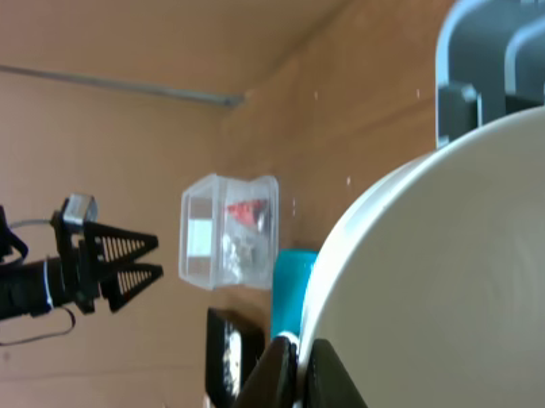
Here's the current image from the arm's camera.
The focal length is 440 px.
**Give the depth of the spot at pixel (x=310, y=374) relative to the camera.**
7.6 cm

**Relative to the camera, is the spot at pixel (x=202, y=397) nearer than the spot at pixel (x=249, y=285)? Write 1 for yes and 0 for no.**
0

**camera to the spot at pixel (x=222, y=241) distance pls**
69.9 cm

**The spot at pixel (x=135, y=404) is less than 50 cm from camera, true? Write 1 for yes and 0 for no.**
0

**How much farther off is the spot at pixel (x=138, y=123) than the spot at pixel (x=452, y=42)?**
82.5 cm

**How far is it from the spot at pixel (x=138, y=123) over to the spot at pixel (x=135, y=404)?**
67.5 cm

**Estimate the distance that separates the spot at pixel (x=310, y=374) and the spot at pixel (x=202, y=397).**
116.1 cm

